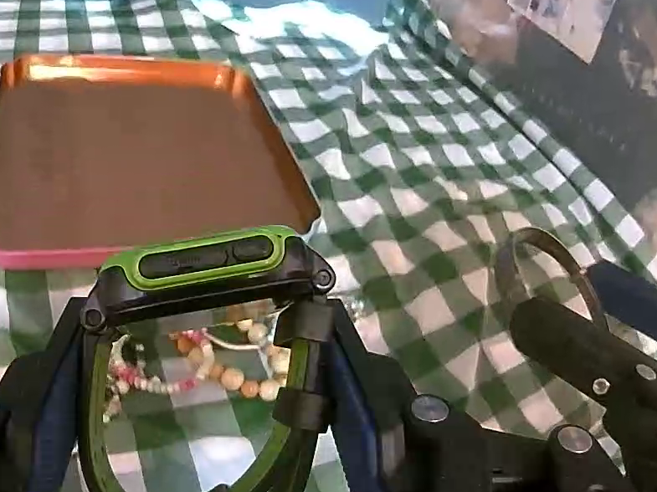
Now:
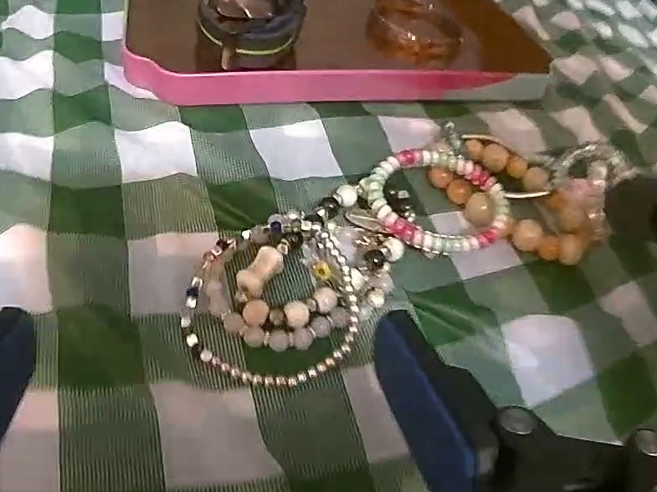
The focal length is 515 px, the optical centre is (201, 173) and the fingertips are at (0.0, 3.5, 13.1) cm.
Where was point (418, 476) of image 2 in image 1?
out of view
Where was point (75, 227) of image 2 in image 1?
out of view
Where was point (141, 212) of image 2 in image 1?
out of view
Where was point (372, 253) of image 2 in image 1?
[103, 390]
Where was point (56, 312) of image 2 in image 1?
out of view
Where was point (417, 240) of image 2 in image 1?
[137, 383]
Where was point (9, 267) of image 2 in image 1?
out of view
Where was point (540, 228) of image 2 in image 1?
[242, 375]
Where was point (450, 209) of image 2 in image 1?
[178, 356]
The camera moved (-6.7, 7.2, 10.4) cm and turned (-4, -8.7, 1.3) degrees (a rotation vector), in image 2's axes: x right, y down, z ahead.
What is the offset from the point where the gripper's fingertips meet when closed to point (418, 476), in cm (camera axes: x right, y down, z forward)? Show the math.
Match in image 1: out of view, so can't triangulate
Estimated depth ≈ 11.8 cm
Right of the camera ≈ 6.2 cm
Down from the camera ≈ 8.6 cm
From the fingertips = (right, down, depth) - fingertips = (6.2, 8.6, 11.8) - (0.0, 3.5, 13.1) = (6.2, 5.1, -1.3) cm
Would the fingertips close on that exact spot? no
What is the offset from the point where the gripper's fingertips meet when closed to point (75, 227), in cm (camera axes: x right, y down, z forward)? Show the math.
Match in image 1: out of view, so can't triangulate
Estimated depth ≈ 17.3 cm
Right of the camera = (x - centre x) · depth / focal length = (75 - 201) · 17.3 / 515 = -4.2 cm
Down from the camera = (y - centre y) · depth / focal length = (227 - 173) · 17.3 / 515 = 1.8 cm
From the fingertips = (right, down, depth) - fingertips = (-4.2, 1.8, 17.3) - (0.0, 3.5, 13.1) = (-4.2, -1.7, 4.2) cm
Would the fingertips close on that exact spot? no
